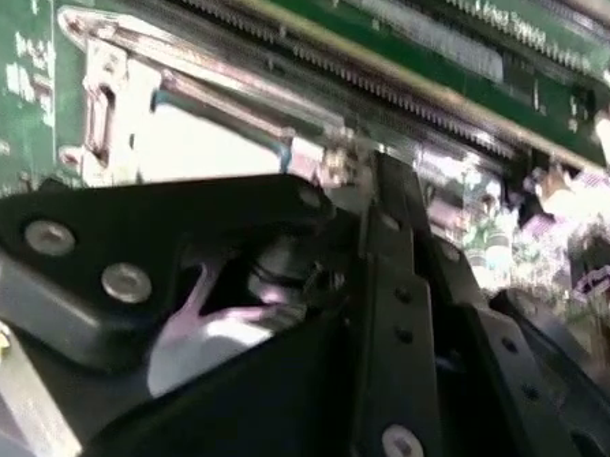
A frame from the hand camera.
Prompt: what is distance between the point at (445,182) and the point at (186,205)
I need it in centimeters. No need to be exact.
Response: 9 cm

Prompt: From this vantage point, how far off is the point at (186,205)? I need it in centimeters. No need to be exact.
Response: 10 cm

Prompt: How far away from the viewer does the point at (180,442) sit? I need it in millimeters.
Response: 63 mm

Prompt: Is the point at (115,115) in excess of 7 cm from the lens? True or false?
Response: True

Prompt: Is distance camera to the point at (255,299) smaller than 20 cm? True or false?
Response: True

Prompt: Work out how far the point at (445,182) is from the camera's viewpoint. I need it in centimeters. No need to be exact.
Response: 16 cm

